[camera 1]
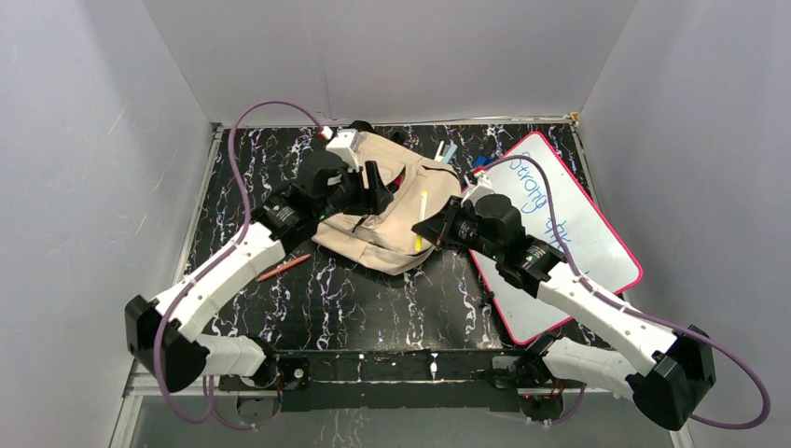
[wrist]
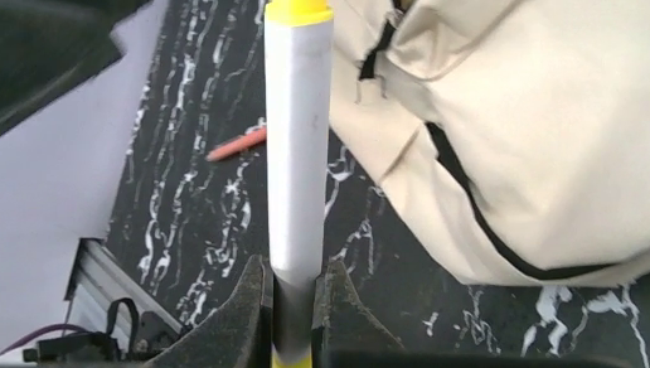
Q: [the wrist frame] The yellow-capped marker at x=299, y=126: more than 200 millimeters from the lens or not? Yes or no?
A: No
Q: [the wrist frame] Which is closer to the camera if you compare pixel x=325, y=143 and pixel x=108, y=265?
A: Pixel x=325, y=143
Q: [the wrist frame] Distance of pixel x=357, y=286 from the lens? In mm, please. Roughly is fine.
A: About 414 millimeters
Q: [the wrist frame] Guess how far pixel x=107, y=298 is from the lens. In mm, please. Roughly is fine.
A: About 700 millimeters
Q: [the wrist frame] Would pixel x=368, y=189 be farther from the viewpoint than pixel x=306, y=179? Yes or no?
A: Yes
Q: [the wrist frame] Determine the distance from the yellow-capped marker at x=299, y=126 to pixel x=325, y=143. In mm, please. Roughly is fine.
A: About 8 millimeters
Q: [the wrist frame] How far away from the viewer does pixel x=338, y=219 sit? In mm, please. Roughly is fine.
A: About 439 millimeters
